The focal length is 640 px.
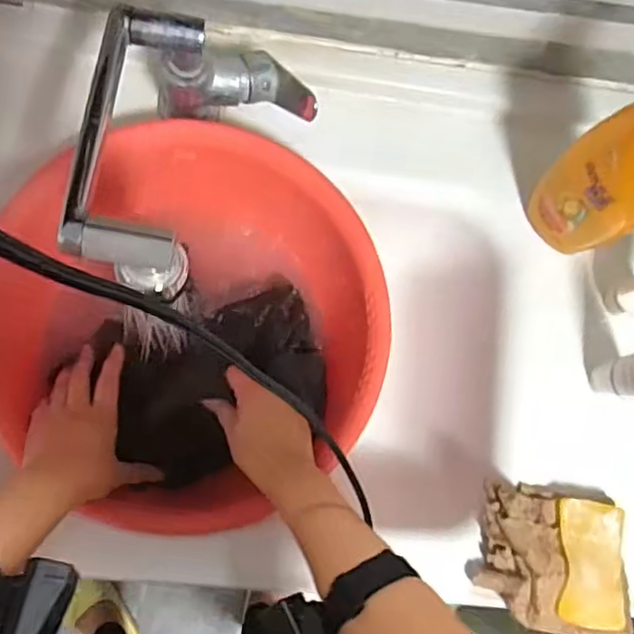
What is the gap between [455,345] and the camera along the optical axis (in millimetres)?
681

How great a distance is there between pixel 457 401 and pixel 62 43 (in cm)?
51.3

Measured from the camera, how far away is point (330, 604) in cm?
41.8

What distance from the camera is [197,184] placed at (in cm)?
62.6

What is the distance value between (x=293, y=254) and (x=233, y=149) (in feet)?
0.385

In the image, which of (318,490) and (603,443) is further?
(603,443)

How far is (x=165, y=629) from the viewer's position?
1259 millimetres

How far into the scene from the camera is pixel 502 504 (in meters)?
0.568

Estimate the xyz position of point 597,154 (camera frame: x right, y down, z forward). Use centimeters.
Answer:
(21.8, -12.5, 53.1)

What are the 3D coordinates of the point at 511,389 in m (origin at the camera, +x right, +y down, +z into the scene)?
(0.184, 0.072, 0.621)

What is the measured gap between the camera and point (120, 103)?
59.1 centimetres

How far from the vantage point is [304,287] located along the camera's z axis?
2.163ft

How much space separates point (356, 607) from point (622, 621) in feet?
0.938

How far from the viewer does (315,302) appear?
0.658 m

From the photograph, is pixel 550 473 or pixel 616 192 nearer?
pixel 616 192

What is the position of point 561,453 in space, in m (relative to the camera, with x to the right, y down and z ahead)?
(0.230, 0.132, 0.614)

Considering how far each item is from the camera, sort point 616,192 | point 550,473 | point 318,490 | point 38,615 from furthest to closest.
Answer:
1. point 550,473
2. point 616,192
3. point 318,490
4. point 38,615

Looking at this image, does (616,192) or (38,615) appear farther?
(616,192)

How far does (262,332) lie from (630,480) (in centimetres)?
37.5

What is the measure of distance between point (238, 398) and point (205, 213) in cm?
21.0

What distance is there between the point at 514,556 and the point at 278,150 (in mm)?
419

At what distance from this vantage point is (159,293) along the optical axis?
430mm

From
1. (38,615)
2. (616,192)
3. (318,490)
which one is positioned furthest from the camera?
(616,192)
